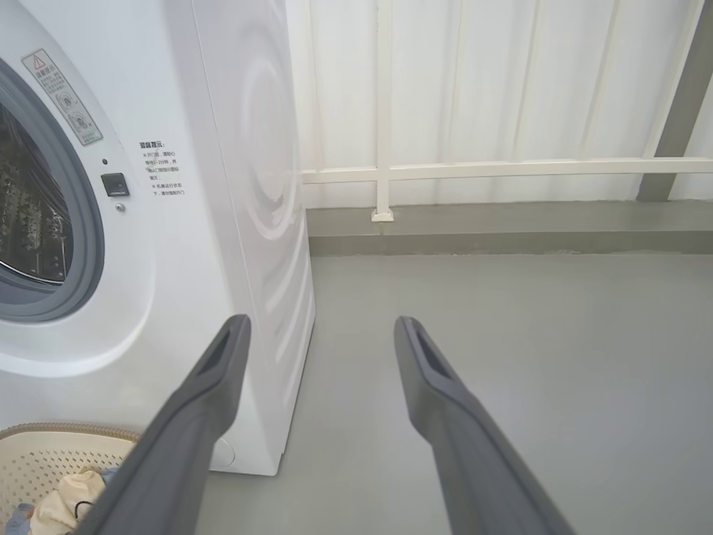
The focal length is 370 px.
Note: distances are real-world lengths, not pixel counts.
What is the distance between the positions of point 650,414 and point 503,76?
91.3 cm

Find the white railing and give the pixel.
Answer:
(542,169)

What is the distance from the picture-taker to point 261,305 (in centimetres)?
45.3

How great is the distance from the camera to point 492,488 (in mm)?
61

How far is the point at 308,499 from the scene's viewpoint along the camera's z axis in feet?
1.673

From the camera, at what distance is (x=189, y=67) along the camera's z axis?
286 mm

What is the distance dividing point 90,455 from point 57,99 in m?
0.475

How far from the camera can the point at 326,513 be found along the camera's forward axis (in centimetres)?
49.5

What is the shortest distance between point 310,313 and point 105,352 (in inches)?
18.17

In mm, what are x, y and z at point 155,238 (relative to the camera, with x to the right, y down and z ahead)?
(-192, -29, 331)

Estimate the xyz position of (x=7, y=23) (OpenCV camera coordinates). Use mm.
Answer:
(-279, -199, 265)

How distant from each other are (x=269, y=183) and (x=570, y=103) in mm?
1010

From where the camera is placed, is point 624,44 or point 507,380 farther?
point 624,44

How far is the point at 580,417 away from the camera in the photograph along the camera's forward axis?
2.109 feet

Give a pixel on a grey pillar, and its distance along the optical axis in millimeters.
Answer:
(680, 96), 1117 millimeters

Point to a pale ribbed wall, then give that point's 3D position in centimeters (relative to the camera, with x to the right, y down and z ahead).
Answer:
(506,89), at (41.8, -50.3, 112.7)

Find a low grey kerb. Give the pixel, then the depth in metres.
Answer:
[542, 229], 1.159 metres

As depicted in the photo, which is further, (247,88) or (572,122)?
(572,122)

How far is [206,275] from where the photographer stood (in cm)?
34.7

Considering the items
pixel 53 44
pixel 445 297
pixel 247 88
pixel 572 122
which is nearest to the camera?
pixel 53 44

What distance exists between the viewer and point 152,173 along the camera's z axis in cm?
30.1
